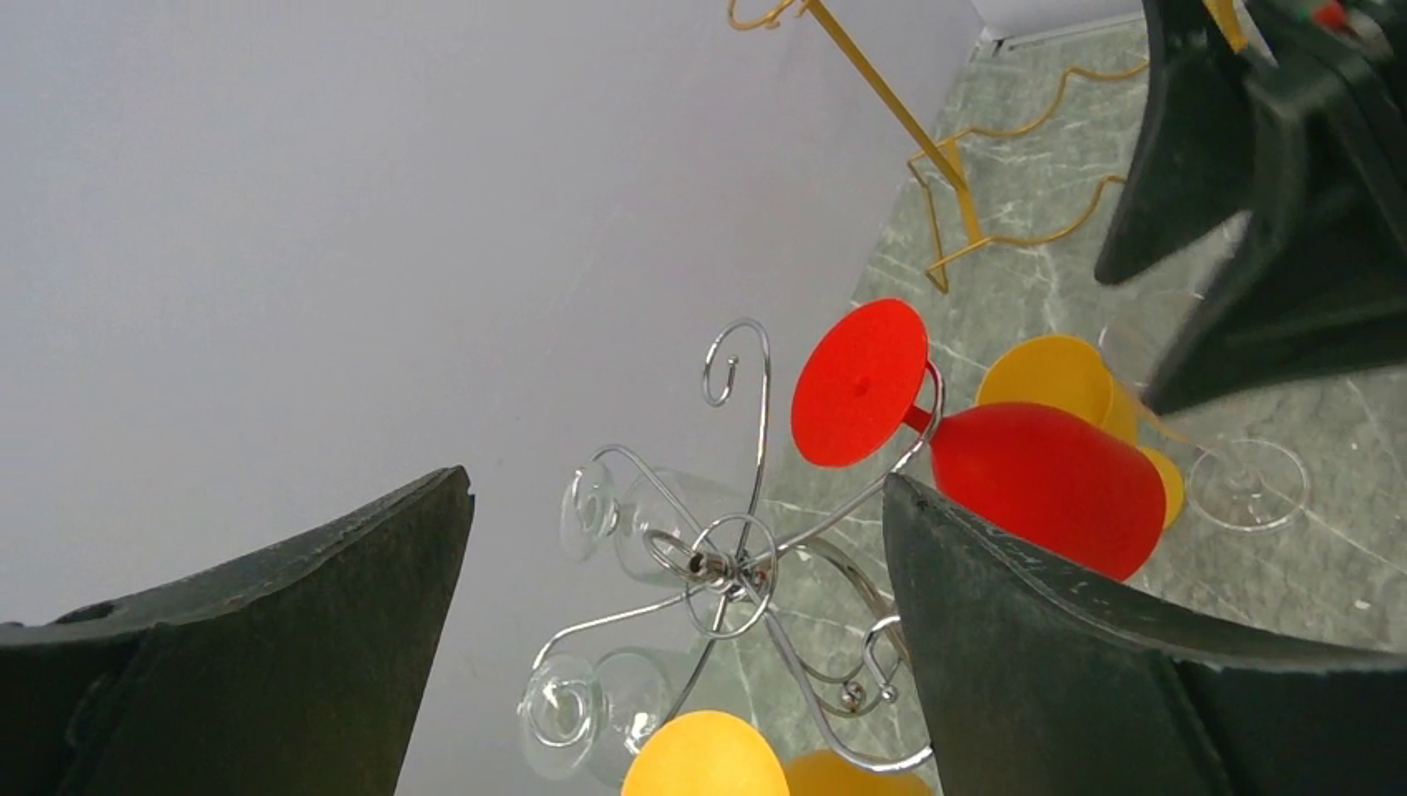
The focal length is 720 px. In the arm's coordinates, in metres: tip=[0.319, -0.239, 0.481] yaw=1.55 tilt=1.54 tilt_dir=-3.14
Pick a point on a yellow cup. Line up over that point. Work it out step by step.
Yellow cup: pixel (1052, 372)
Going straight down, the gripper lands at: (1214, 778)
Offset right in the picture ≈ 0.021 m, ignoring height (the point only appears left of the landing spot because of the viewpoint)
Offset up in the picture ≈ 0.209 m
Picture right, in the arm's axes = (cos(yaw), sin(yaw)) = (cos(1.55), sin(1.55)) = (0.021, 1.000)
Picture up, in the arm's axes = (-sin(yaw), cos(yaw)) = (-1.000, 0.021)
Move = offset right × picture right + offset up × picture up = 0.021 × (0.021, 1.000) + 0.209 × (-1.000, 0.021) = (-0.209, 0.025) m
New position = tip + move = (0.319, -0.239) + (-0.209, 0.025) = (0.110, -0.214) m
Length of the move = √((-0.209)² + 0.025²) = 0.210 m
Already lined up (within 0.02 m)? 0.210 ≥ 0.02, so no
